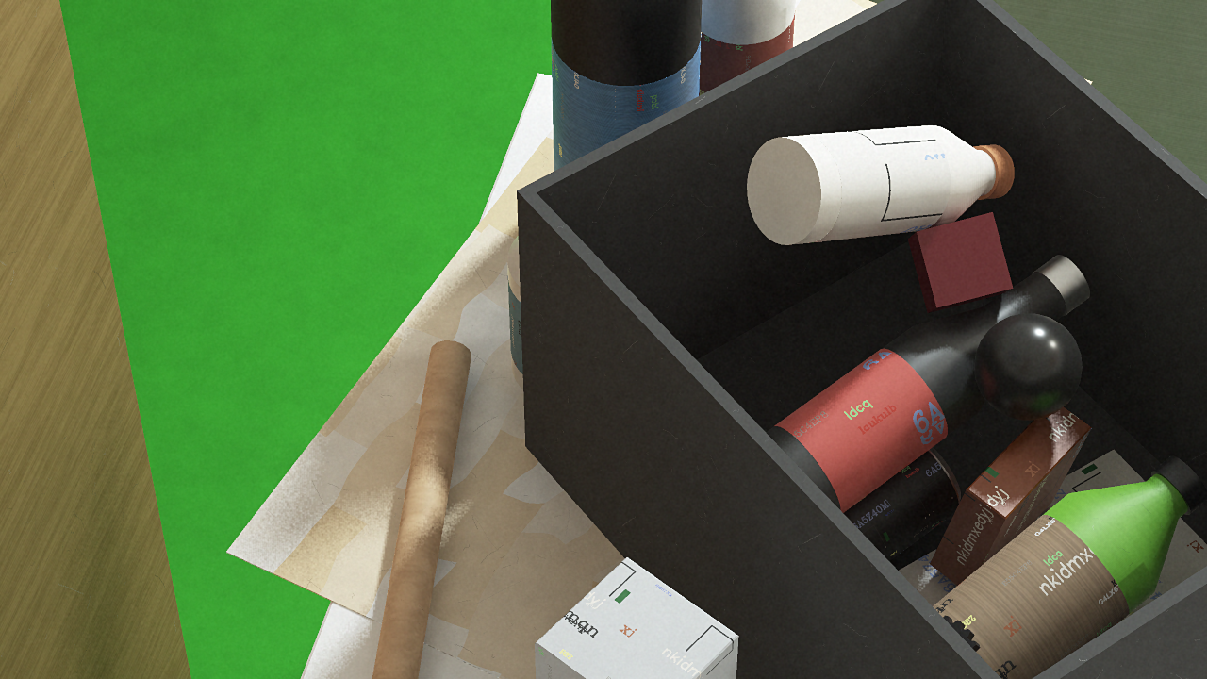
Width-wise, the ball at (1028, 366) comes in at 6 cm.
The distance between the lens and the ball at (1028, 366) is 155 cm.
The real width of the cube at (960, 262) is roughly 5 cm.
